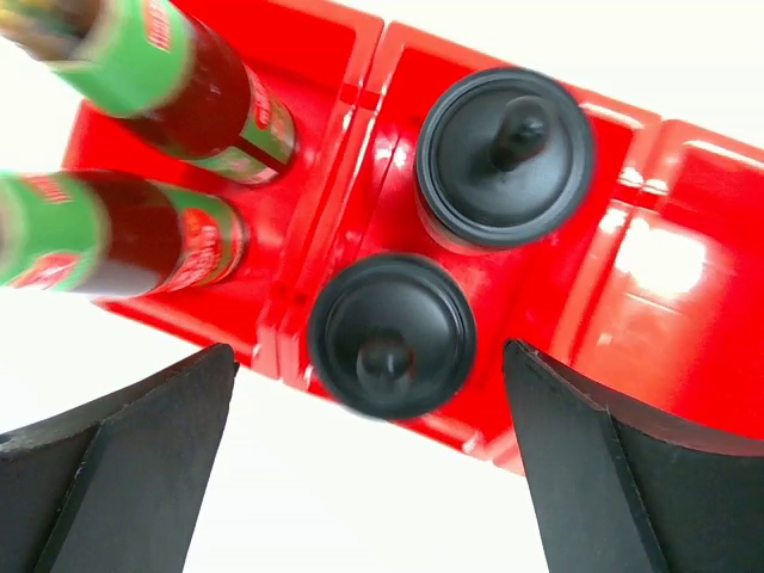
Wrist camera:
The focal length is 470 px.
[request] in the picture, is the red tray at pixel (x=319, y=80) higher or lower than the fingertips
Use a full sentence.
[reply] In the picture, the red tray at pixel (x=319, y=80) appears higher than the fingertips.
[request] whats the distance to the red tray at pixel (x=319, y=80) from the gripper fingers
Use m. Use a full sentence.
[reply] The distance from the fingertips to the red tray at pixel (x=319, y=80) is 0.182 m.
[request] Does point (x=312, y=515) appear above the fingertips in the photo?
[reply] Nope.
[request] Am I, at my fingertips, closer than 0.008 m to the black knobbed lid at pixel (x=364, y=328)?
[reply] Nope.
